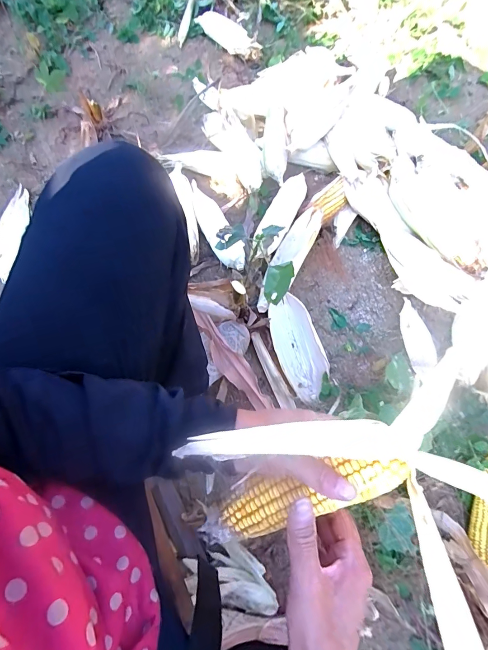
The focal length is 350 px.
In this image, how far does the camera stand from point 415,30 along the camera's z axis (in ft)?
3.09

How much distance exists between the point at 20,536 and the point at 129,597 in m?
0.14

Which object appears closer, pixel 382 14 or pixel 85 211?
pixel 85 211

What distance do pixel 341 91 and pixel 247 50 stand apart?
0.36 metres

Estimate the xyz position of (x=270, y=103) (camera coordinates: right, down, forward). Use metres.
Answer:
(0.058, -0.497, 0.752)

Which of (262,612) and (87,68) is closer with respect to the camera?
(262,612)

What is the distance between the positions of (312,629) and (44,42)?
1291 mm

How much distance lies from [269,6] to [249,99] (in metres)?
0.41

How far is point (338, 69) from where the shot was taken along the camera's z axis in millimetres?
832

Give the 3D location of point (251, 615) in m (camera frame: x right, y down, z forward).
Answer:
(0.009, 0.398, 0.526)

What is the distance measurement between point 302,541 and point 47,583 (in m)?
0.17

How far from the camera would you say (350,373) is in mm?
663

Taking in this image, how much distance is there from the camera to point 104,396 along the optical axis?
29.3 centimetres

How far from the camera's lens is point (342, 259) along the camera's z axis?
2.384ft

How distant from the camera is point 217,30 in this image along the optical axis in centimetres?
90.6

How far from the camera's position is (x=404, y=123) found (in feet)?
2.40

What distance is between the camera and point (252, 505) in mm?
325

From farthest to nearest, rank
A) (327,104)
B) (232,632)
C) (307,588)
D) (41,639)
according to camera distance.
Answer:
1. (327,104)
2. (232,632)
3. (307,588)
4. (41,639)

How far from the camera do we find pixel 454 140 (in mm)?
836

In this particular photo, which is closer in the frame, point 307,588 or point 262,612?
point 307,588

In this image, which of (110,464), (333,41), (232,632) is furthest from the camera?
(333,41)

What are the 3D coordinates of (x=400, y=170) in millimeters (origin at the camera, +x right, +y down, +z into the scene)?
(294, -296, 657)

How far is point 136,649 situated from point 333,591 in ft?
0.48
